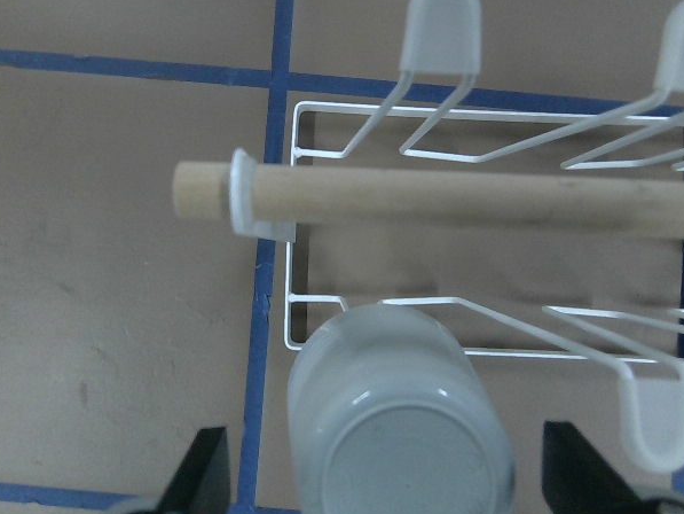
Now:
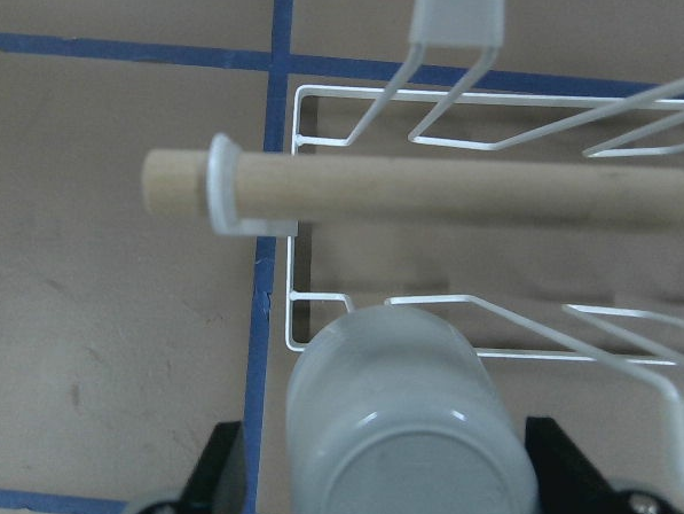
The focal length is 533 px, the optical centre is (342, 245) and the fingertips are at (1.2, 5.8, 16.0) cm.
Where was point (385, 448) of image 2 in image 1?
[378, 421]
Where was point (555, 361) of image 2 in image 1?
[536, 359]
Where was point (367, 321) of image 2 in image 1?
[361, 317]
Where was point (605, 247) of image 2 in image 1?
[582, 252]
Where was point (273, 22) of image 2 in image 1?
[273, 42]
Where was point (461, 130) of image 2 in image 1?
[448, 143]
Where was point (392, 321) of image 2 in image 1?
[384, 317]
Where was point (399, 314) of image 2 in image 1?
[391, 311]
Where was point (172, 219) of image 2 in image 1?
[178, 226]
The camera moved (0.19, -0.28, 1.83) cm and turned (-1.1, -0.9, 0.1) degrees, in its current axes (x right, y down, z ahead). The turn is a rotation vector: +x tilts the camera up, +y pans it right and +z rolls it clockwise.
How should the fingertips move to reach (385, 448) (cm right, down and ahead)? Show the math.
In image 1: (378, 421)
Lens distortion: small
With the camera's turn undone = (378, 421) rotated by (1.1, 0.9, -0.1) degrees = (386, 410)
Disparity in y = 410 − 448 = -38 px
Pixels from centre = 410 − 245 = 165 px
Depth = (focal length × move down − pixels from centre × move ahead) ÷ disparity = (533 × (-0.28) − 165 × 1.83) ÷ (-38) = (-149.24 − 301.95) ÷ (-38) = -451.19 ÷ (-38) = 11.9 cm
Right of the camera = (x − centre x) × depth ÷ focal length = (385 − 342) × 11.9 ÷ 533 = 1.0 cm
Down from the camera = (y − centre y) × depth ÷ focal length = (448 − 245) × 11.9 ÷ 533 = 4.5 cm
Offset = (right, down, depth) − fingertips = (1.0, 4.5, 11.9) − (1.2, 5.8, 16.0) = (-0.2, -1.3, -4.1) cm
Would the fingertips close on that exact spot? maybe
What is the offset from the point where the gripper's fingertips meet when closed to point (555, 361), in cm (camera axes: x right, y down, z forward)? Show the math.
In image 1: (536, 359)
Lens distortion: small, but there's too little parallax to triangulate reliably
Depth ≈ 27.5 cm
Right of the camera = (x − centre x) × depth ÷ focal length = (555 − 342) × 27.5 ÷ 533 = 11.0 cm
Down from the camera = (y − centre y) × depth ÷ focal length = (361 − 245) × 27.5 ÷ 533 = 6.0 cm
Offset = (right, down, depth) − fingertips = (11.0, 6.0, 27.5) − (1.2, 5.8, 16.0) = (9.8, 0.2, 11.5) cm
Would the fingertips close on that exact spot? no
